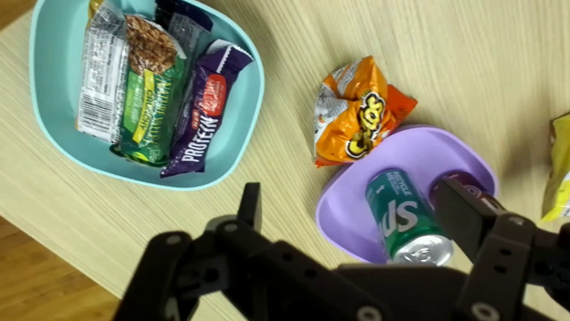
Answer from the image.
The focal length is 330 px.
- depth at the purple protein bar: 10.8 in
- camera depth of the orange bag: 10.6 in
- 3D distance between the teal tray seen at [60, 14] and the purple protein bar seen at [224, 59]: 5.3 in
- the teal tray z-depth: 10.4 in
